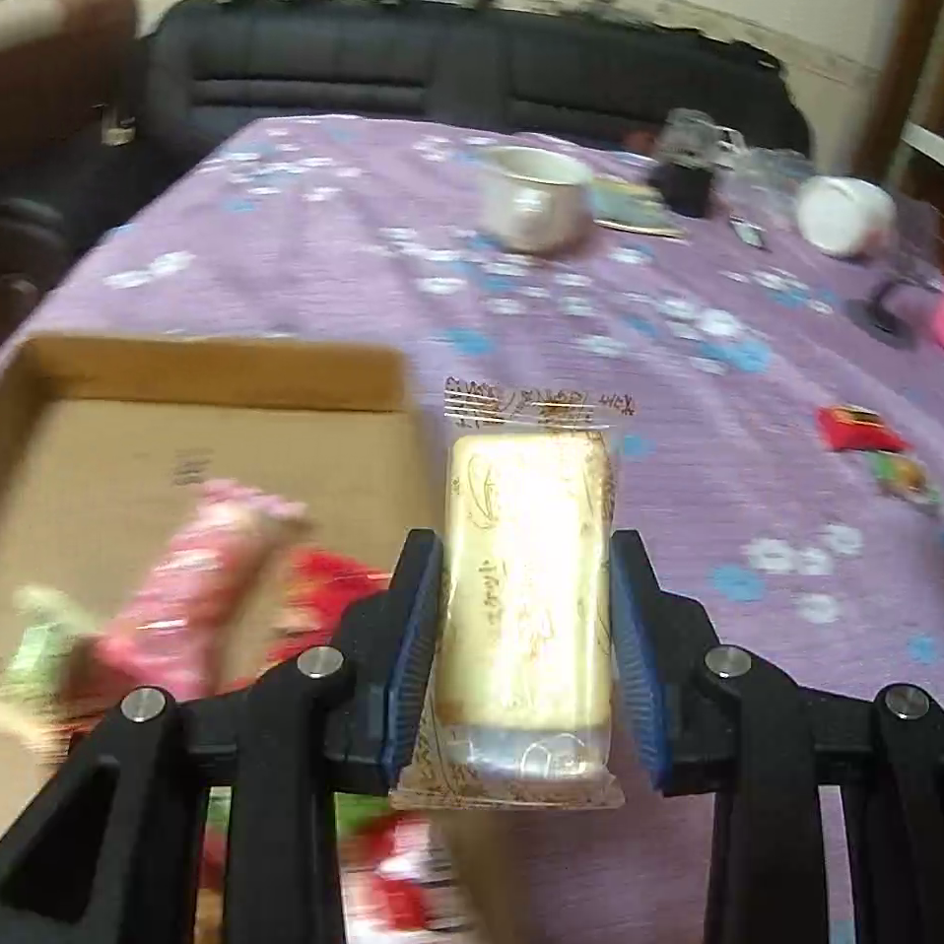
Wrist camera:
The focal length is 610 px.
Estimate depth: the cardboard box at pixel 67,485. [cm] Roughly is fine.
Roughly 21 centimetres.
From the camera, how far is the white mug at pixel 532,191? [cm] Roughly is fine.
Roughly 41 centimetres.
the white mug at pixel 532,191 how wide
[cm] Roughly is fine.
Roughly 8 centimetres.
